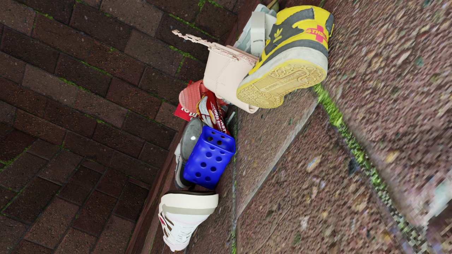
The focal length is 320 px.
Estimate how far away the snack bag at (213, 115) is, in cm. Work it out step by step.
Opposite edges: (206, 91), (230, 135)
Physical size ≈ 13.6 cm
Size in pixels = √((230 − 206)² + (135 − 91)²) = 50 px
Depth = focal length × physical size / size in pixels = 320 × 13.6 / 50 = 87.0 cm
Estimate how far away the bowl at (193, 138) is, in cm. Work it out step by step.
Opposite edges: (202, 121), (181, 156)
Physical size ≈ 12.9 cm
Size in pixels = √((202 − 181)² + (156 − 121)²) = 41 px
Depth = focal length × physical size / size in pixels = 320 × 12.9 / 41 = 100.7 cm
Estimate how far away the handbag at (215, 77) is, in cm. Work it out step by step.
Opposite edges: (172, 31), (257, 110)
Physical size ≈ 24.6 cm
Size in pixels = √((257 − 172)² + (110 − 31)²) = 116 px
Depth = focal length × physical size / size in pixels = 320 × 24.6 / 116 = 67.9 cm
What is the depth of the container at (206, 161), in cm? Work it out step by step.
Opposite edges: (222, 132), (197, 184)
Physical size ≈ 13.7 cm
Size in pixels = √((222 − 197)² + (184 − 132)²) = 58 px
Depth = focal length × physical size / size in pixels = 320 × 13.7 / 58 = 75.6 cm
